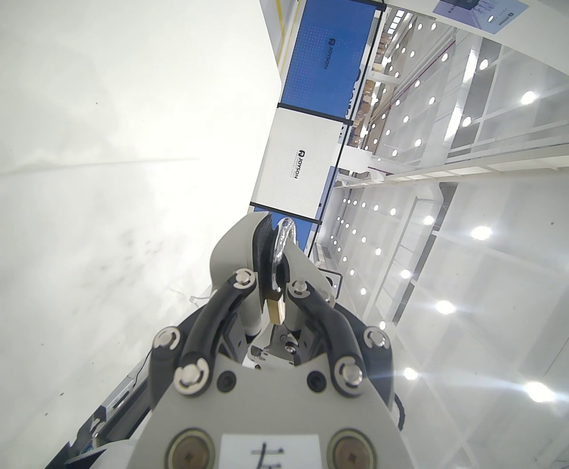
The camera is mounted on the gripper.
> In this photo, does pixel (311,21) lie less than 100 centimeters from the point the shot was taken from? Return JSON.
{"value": false}
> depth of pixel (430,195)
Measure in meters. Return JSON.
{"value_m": 5.109}
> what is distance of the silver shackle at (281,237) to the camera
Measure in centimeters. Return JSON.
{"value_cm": 11.8}
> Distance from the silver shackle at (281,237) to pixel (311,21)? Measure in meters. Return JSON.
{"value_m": 3.333}
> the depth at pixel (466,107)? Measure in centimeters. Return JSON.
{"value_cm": 412.7}
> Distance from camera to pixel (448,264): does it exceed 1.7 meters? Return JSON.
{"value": true}
